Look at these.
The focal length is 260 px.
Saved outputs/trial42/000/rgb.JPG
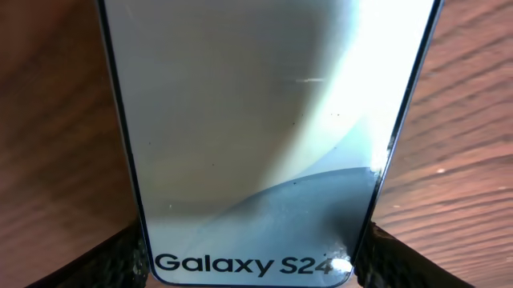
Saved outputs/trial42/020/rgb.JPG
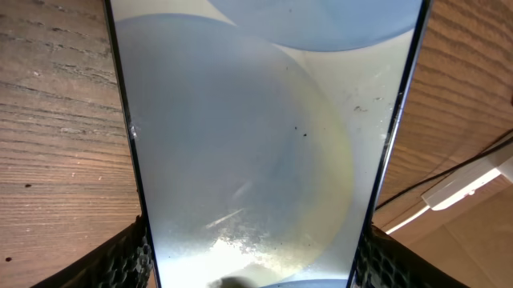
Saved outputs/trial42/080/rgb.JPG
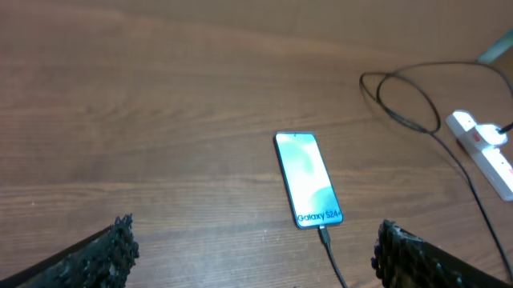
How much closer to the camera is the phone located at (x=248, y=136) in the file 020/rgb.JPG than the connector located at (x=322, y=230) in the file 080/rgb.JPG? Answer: 11.4 inches
